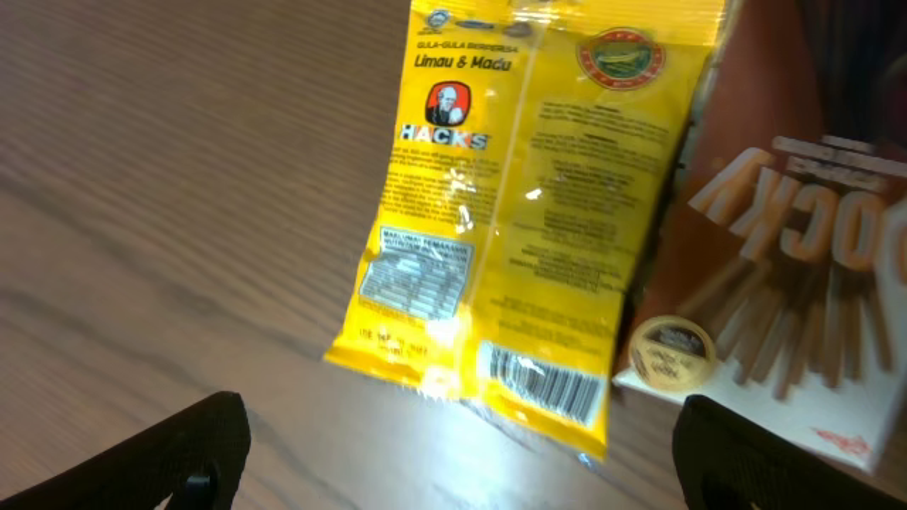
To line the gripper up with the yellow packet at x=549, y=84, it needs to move 3.2 centimetres right.
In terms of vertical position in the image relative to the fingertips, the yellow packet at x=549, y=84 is further up.
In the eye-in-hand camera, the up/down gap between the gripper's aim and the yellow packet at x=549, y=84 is 5.6 centimetres up.
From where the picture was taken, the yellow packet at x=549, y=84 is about 15.6 centimetres away.
